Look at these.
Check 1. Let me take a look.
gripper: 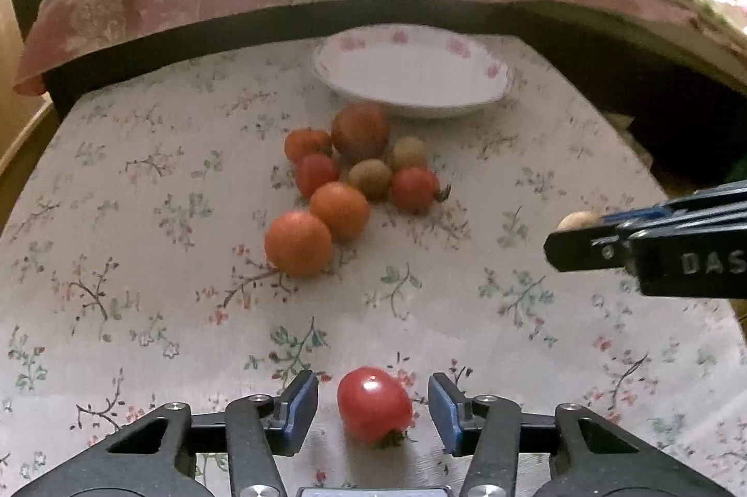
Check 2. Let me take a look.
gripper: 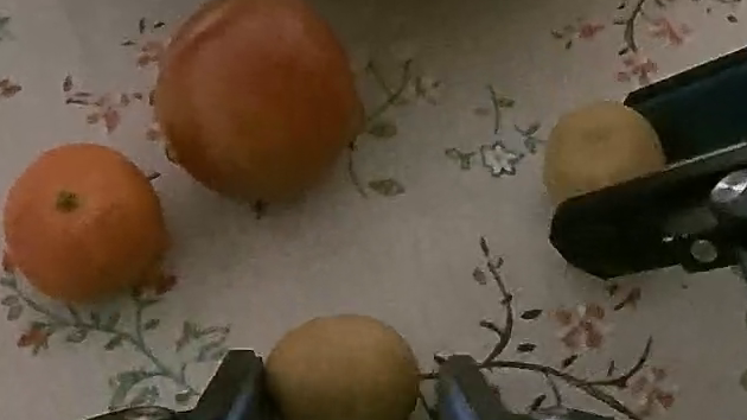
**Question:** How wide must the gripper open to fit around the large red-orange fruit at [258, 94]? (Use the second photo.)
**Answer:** To grasp the large red-orange fruit at [258, 94], the gripper must open about 42mm.

